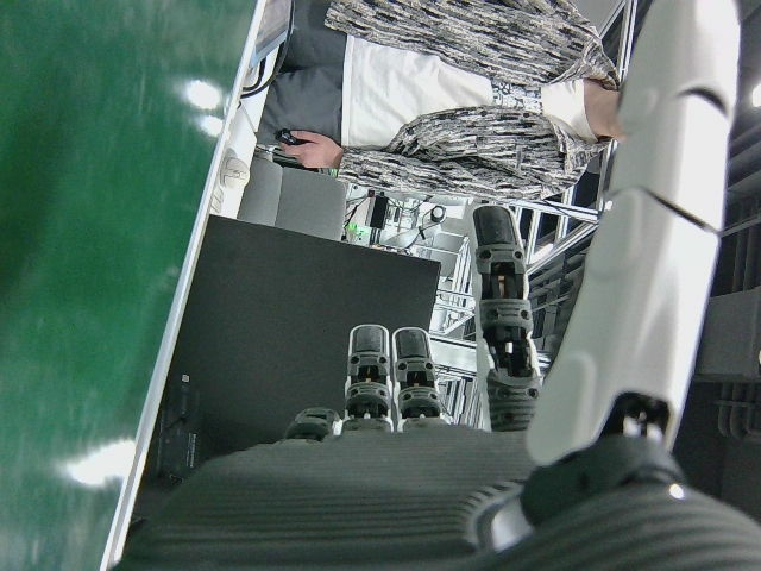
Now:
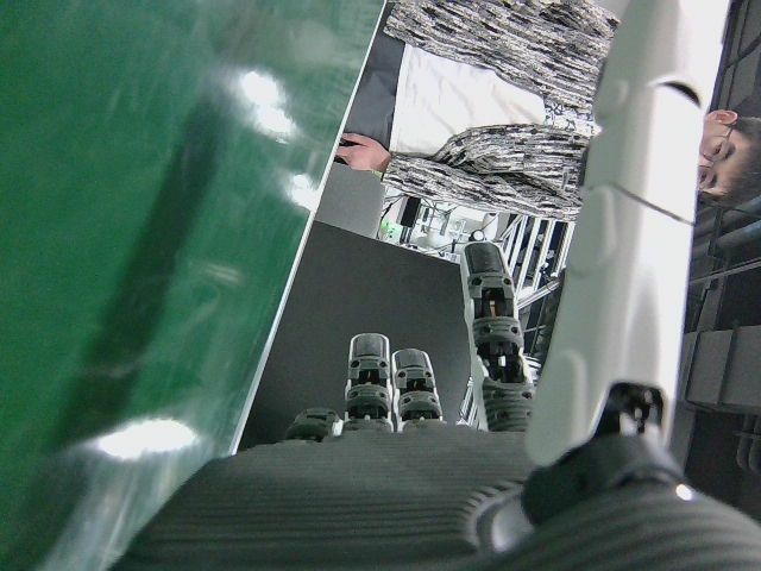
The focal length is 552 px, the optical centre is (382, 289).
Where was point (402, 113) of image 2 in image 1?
[350, 106]
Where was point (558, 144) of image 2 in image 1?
[509, 124]
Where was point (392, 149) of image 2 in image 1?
[345, 143]
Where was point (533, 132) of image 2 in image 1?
[483, 114]
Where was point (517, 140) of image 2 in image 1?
[468, 124]
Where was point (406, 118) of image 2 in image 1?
[355, 110]
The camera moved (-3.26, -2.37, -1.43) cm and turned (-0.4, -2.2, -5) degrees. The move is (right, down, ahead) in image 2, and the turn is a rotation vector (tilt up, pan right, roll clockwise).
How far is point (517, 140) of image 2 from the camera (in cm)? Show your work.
Same point in image 1: (468, 124)
Lens distortion: small
With the camera's turn undone = (468, 124) rotated by (0.4, 2.2, 5) degrees = (504, 128)
Disparity in x = 504 - 517 = -13 px
Pixels from centre = 504 - 382 = 122 px
Depth = (focal length * move right - pixels from centre * move ahead) / disparity = (552 * (-3.26) - 122 * (-1.43)) / (-13) = (-1799.52 - (-174.46)) / (-13) = -1625.06 / (-13) = 125.0 cm
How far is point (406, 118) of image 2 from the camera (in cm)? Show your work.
Same point in image 1: (355, 110)
Lens distortion: small
With the camera's turn undone = (355, 110) rotated by (0.4, 2.2, 5) degrees = (392, 105)
Disparity in x = 392 - 406 = -14 px
Pixels from centre = 392 - 382 = 10 px
Depth = (focal length * move right - pixels from centre * move ahead) / disparity = (552 * (-3.26) - 10 * (-1.43)) / (-14) = (-1799.52 - (-14.3)) / (-14) = -1785.22 / (-14) = 127.5 cm
